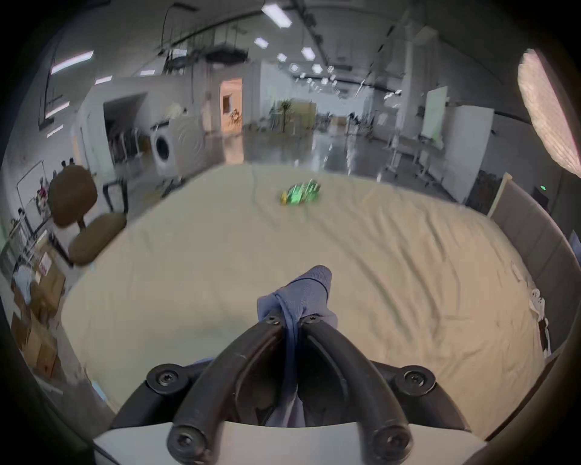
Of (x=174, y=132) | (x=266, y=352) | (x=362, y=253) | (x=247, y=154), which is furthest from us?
(x=247, y=154)

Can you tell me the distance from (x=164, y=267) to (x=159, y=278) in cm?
3.6

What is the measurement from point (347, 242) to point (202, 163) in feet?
8.165

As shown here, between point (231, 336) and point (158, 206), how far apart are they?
0.657 meters

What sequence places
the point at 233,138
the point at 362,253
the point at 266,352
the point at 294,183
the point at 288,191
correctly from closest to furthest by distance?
the point at 266,352 < the point at 362,253 < the point at 288,191 < the point at 294,183 < the point at 233,138

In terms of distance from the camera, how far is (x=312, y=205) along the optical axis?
610 millimetres

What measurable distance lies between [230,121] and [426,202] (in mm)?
7411

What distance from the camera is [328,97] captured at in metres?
5.178

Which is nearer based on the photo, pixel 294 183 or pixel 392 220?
pixel 392 220

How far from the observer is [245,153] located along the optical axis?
321.6cm

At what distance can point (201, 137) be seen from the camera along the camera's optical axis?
1.969m

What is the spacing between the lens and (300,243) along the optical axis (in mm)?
450

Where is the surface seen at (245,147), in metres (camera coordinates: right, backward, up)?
(-1.066, -3.663, 2.016)

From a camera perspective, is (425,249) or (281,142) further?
(281,142)

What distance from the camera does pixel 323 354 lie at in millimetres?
64

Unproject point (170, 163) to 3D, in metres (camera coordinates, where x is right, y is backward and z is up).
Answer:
(-1.571, -1.777, 0.919)

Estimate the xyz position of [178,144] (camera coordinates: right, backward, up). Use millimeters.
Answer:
(-1411, -1675, 1108)

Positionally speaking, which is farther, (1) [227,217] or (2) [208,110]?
(2) [208,110]

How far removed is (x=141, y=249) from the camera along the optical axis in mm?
404

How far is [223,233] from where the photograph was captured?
0.475 m

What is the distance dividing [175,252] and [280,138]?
4999mm

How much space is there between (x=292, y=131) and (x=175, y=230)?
552.1 centimetres

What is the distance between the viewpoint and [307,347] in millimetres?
75
